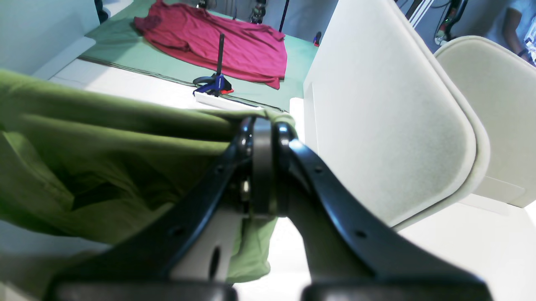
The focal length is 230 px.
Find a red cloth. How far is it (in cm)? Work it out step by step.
Pixel: (179, 27)
Edge pixels: (134, 19), (286, 61)
Size in the image = √((286 − 134)² + (61 − 19)²) = 158 px
True size ≈ 71.4 cm
Depth = focal length × true size / size in the image = 230 × 71.4 / 158 = 103.9 cm
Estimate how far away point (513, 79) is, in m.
0.541
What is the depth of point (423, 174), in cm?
30.2
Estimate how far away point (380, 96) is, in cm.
42.4
